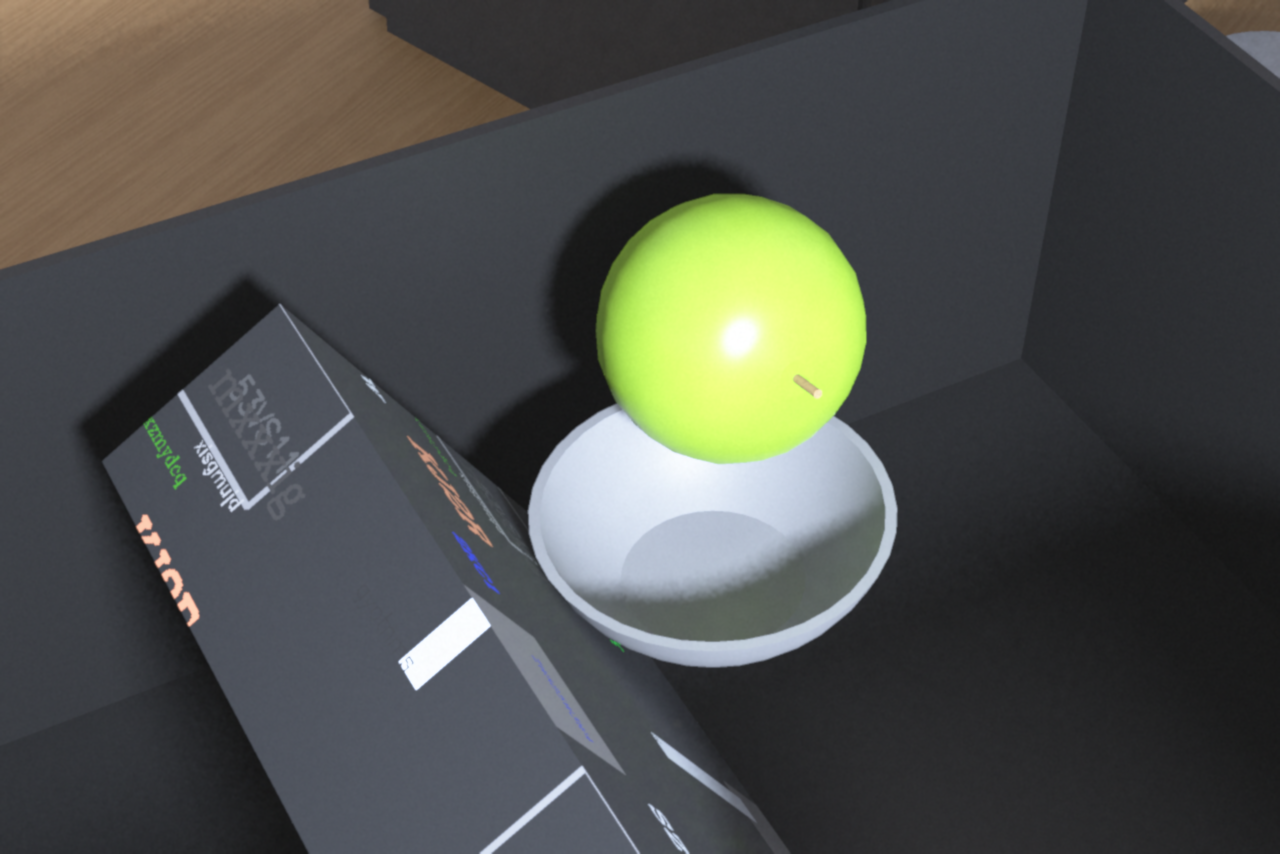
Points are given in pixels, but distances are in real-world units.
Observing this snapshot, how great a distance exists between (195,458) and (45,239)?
1.051 feet

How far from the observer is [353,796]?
0.474 metres

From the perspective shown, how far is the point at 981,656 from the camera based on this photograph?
69.0cm

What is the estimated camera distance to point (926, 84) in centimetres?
67.4

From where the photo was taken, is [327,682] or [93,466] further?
[93,466]

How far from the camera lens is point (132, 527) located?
628mm

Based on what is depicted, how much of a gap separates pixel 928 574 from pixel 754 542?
4.18 inches

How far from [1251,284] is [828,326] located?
6.24 inches

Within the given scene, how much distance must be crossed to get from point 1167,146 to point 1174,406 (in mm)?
89

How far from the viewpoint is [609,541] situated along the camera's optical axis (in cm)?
62.5

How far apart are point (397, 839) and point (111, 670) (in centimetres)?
22.3

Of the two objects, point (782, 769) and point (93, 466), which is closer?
point (93, 466)

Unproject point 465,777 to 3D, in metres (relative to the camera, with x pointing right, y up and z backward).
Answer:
(-0.036, -0.073, -0.463)

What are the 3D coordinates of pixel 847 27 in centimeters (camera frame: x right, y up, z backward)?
(6.0, 11.5, -64.2)

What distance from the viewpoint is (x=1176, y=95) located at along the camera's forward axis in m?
0.663

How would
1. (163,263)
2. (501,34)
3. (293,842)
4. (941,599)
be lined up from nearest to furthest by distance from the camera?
(163,263) < (293,842) < (941,599) < (501,34)

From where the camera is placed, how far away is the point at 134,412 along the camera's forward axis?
1.972 ft

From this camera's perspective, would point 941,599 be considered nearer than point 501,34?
Yes

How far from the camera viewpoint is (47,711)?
658mm

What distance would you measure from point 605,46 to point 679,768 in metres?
0.374

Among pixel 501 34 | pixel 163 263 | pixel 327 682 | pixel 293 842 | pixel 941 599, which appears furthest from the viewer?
pixel 501 34

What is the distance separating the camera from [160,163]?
0.865 m

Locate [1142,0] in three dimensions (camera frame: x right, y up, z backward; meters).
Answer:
(0.149, 0.127, -0.663)
